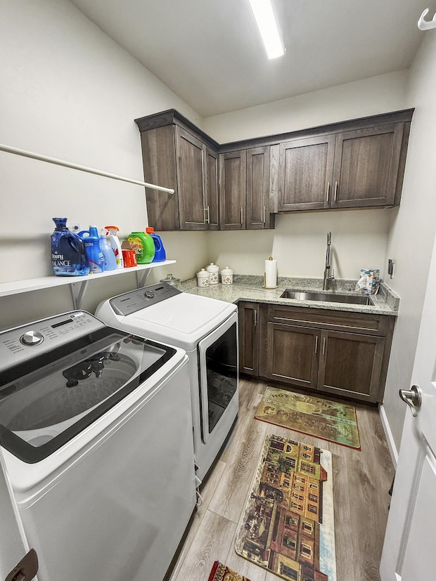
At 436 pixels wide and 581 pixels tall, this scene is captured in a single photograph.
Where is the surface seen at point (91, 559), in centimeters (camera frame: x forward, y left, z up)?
(67, 35, -75)

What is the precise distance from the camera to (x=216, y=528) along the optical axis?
124 centimetres

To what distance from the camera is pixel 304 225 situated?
247cm

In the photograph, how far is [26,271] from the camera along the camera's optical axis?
124 centimetres

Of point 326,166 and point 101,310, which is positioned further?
point 326,166

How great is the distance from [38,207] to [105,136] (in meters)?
0.71

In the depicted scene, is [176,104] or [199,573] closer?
[199,573]

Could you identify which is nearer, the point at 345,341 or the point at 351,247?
the point at 345,341

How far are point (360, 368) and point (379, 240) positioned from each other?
3.91 ft

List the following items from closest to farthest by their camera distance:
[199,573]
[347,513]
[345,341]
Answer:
1. [199,573]
2. [347,513]
3. [345,341]

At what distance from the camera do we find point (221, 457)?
5.37 feet

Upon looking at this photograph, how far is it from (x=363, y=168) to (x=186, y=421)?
2254 mm

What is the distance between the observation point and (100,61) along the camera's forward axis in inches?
60.2

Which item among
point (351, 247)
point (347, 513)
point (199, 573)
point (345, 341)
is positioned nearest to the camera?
point (199, 573)

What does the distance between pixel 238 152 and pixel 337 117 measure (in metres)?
0.94

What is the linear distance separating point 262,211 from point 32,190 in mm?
1784

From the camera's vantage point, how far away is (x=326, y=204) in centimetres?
209

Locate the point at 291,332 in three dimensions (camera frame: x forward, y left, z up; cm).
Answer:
(214, -66, -38)

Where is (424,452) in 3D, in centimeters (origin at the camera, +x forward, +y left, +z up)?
(74, -64, -51)

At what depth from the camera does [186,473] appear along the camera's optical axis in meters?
1.14

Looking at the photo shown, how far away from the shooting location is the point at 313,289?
8.15ft

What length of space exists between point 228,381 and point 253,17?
2.26m

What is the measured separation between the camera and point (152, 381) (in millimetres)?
902
